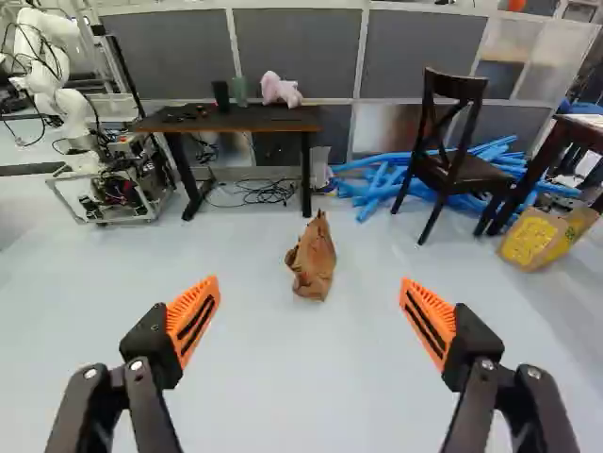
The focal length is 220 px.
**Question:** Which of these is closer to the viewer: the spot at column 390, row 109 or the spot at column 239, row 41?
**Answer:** the spot at column 239, row 41

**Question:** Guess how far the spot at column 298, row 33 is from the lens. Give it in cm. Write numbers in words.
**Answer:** one hundred fifty-one centimetres

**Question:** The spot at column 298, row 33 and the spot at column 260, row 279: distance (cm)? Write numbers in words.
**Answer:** one hundred sixty-four centimetres

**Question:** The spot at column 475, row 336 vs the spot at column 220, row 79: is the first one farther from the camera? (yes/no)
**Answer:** no

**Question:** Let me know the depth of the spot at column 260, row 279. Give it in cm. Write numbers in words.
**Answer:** one hundred twenty-six centimetres

